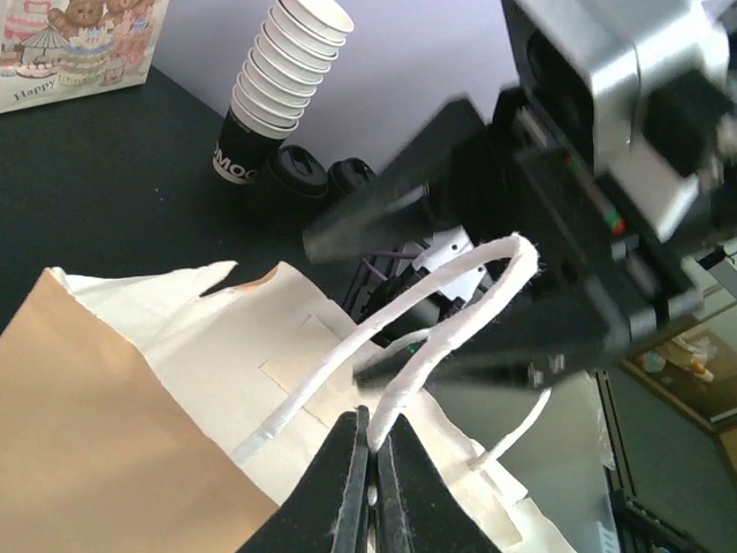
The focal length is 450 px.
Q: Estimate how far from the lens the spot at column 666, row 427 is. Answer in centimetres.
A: 290.9cm
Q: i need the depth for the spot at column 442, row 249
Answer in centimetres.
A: 44.5cm
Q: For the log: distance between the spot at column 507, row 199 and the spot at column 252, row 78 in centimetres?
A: 44.2cm
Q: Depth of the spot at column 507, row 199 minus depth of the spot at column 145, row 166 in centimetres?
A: -36.7cm
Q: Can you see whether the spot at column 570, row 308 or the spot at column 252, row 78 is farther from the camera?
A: the spot at column 252, row 78
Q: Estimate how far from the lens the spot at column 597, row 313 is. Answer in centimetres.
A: 12.8cm
